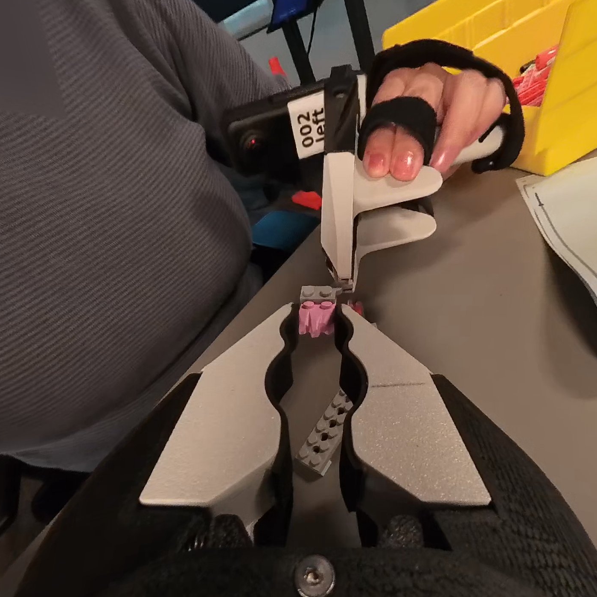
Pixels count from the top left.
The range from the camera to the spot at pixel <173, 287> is 12.1 in.
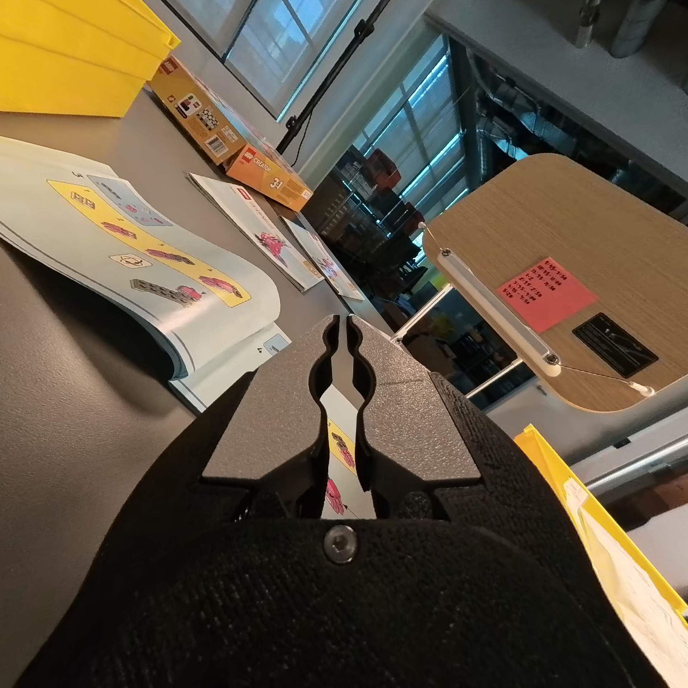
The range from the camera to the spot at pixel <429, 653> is 1.5 in.
